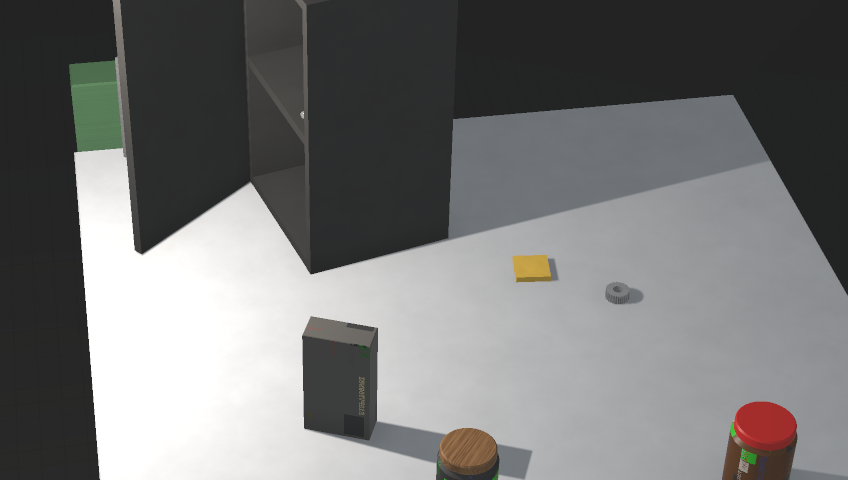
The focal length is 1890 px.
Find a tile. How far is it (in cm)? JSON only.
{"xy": [531, 268], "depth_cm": 271.0}
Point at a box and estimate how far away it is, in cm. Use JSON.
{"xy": [340, 377], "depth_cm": 238.0}
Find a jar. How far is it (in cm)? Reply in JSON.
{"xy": [761, 443], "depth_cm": 229.5}
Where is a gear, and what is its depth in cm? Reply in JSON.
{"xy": [617, 293], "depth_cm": 266.2}
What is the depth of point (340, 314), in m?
2.63
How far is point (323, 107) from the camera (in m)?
2.54
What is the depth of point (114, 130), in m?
3.62
